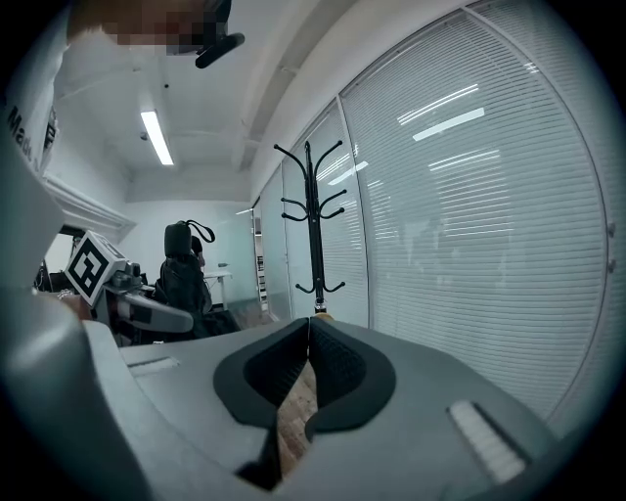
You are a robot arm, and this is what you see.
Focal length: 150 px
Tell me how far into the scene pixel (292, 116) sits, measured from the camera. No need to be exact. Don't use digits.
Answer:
five feet
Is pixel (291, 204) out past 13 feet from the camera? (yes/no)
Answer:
no
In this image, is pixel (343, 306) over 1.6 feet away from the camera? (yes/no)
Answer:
yes
